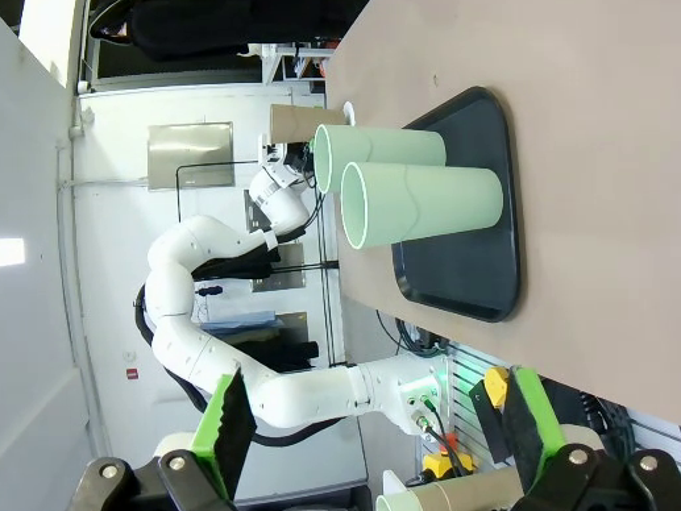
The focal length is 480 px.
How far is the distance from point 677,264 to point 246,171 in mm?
4184

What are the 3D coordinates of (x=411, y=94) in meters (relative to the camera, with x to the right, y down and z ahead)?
(0.104, -0.241, 0.683)

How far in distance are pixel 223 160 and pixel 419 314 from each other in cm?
378.3

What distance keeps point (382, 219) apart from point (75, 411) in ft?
13.685

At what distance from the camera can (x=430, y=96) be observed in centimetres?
62.3

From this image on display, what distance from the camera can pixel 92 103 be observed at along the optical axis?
3903mm

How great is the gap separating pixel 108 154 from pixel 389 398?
12.859 ft

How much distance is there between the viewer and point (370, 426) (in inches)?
164.41

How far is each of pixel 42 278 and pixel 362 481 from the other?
3.524 metres

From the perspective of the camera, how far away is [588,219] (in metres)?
0.365

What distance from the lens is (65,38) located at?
11.169 feet

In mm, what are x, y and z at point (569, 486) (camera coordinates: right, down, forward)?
(45, 47, 81)

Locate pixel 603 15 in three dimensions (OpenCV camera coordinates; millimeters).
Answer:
(207, -192, 307)

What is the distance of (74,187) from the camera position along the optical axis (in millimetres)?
3890

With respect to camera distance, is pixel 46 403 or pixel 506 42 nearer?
pixel 506 42

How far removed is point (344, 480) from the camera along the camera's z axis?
4.438 m

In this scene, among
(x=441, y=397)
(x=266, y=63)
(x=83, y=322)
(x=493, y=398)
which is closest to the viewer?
(x=493, y=398)

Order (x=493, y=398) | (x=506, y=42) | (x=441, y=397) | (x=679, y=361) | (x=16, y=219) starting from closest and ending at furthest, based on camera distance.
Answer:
1. (x=679, y=361)
2. (x=506, y=42)
3. (x=493, y=398)
4. (x=441, y=397)
5. (x=16, y=219)

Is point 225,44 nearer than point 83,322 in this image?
Yes

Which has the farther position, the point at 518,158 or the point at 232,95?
the point at 232,95

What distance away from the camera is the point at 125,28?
2150mm

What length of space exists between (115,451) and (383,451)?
8.355 ft

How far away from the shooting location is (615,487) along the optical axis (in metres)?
0.083
